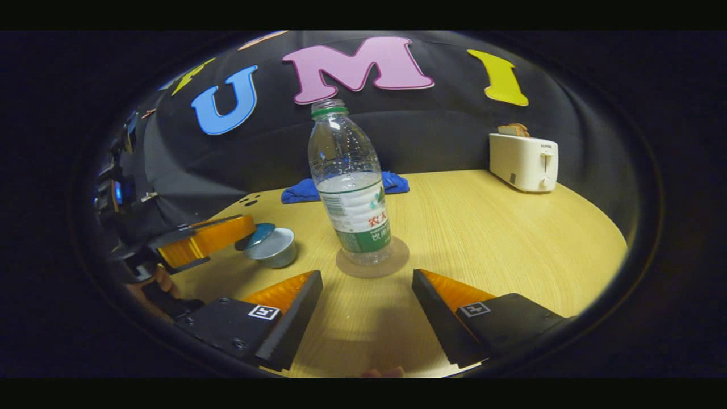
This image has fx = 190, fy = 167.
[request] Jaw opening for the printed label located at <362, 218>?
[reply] I'd estimate 6.1 cm.
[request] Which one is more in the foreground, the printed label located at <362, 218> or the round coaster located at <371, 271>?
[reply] The printed label is closer to the camera.
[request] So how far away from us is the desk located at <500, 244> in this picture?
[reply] Around 22.4 cm.
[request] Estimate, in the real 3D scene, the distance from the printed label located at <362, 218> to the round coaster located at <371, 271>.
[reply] About 8.9 cm apart.
